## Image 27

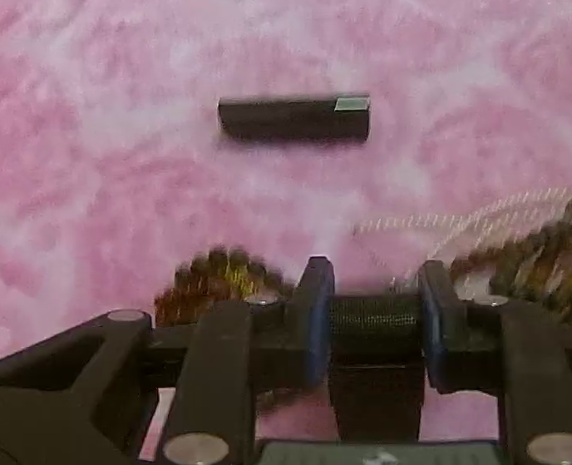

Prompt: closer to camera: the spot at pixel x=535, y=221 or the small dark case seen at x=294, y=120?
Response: The spot at pixel x=535, y=221

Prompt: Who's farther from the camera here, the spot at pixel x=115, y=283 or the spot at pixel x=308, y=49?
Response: The spot at pixel x=308, y=49

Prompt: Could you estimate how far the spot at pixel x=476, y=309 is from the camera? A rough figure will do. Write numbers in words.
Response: Ten centimetres

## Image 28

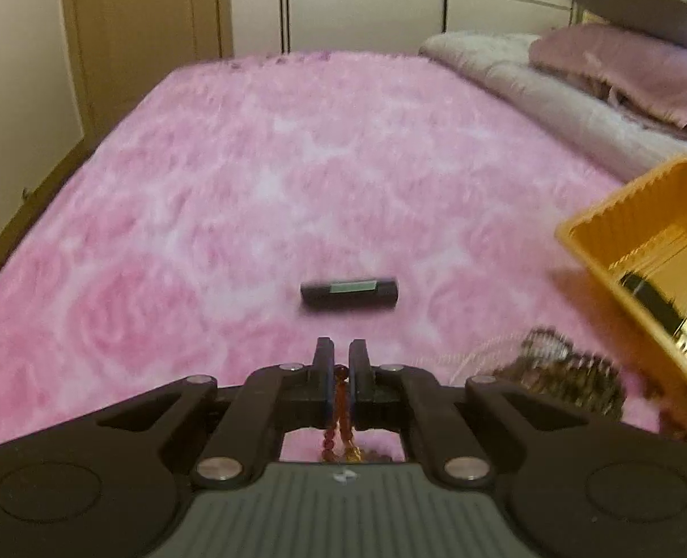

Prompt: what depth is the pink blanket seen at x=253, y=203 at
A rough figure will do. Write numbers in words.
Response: Forty-six centimetres

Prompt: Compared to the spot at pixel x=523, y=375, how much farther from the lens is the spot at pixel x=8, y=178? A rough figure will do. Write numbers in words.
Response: One hundred five centimetres

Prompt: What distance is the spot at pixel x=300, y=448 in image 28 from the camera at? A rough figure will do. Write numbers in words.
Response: Twenty-two centimetres

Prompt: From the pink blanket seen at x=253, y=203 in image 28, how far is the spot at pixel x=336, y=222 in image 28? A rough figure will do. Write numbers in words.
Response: Ten centimetres

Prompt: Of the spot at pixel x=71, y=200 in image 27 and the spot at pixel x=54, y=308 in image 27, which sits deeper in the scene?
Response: The spot at pixel x=71, y=200 in image 27

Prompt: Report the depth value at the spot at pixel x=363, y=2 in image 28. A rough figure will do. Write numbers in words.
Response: One hundred eighty-four centimetres

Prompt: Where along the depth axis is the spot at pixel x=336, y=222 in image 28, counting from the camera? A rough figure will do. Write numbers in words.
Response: Forty-four centimetres

